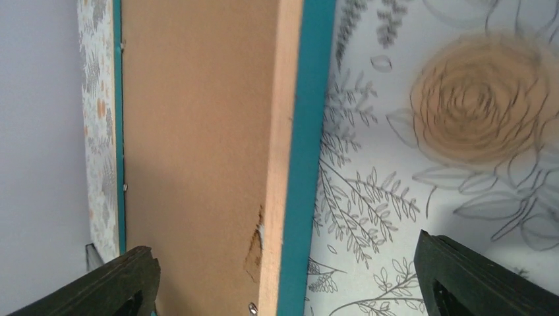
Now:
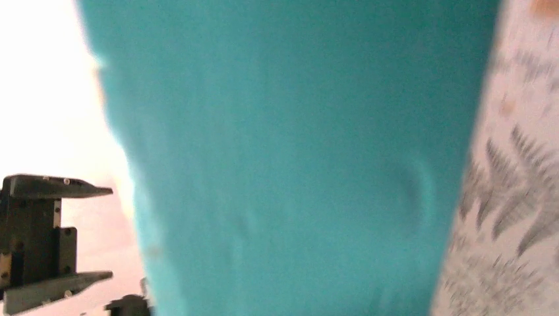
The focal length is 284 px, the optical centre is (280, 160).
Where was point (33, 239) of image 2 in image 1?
out of view
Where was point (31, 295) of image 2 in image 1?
out of view
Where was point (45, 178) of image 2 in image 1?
out of view
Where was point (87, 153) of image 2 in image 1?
out of view
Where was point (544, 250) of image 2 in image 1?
[368, 26]
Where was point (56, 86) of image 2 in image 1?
out of view
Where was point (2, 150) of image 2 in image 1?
out of view
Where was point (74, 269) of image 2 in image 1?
out of view
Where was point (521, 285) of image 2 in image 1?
[352, 103]
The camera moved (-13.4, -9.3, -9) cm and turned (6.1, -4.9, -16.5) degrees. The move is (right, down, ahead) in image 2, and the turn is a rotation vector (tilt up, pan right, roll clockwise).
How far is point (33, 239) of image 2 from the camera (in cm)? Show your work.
Same point in image 1: out of view, so can't triangulate
Depth by eye ≈ 27.1 cm
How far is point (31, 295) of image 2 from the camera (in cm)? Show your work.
Same point in image 1: out of view, so can't triangulate
Depth by eye ≈ 24.9 cm
